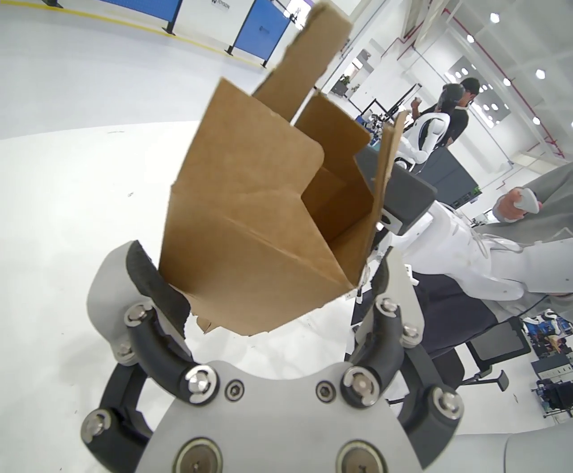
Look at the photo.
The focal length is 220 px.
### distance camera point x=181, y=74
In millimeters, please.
~2100 mm

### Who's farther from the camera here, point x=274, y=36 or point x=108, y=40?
point x=274, y=36

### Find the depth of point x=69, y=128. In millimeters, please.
~1027 mm

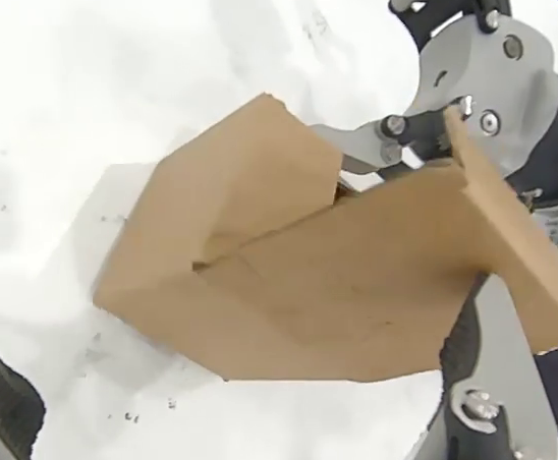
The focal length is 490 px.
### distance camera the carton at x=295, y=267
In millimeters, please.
~143 mm

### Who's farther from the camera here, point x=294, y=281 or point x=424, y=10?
point x=424, y=10

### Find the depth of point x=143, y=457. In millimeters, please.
~215 mm

